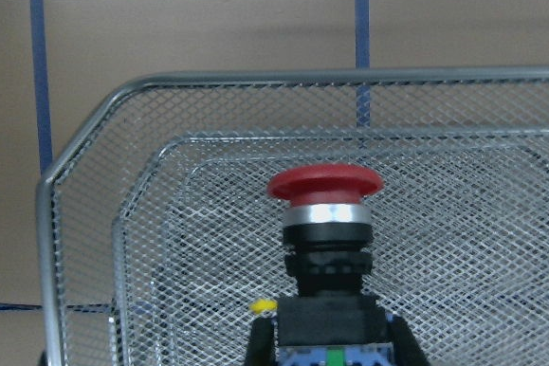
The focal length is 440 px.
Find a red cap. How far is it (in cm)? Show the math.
Position in the image: (318, 184)
Edge pixels: (267, 187), (382, 181)
Apparent span = sqrt((382 - 267)**2 + (187 - 181)**2) = 115 px
True span ~ 4.5 cm
Distance from the camera = focal length * true span / apparent span = 440 * 4.5 / 115 = 17.2 cm
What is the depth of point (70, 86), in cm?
32.6
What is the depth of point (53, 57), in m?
0.33
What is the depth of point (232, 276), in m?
0.30
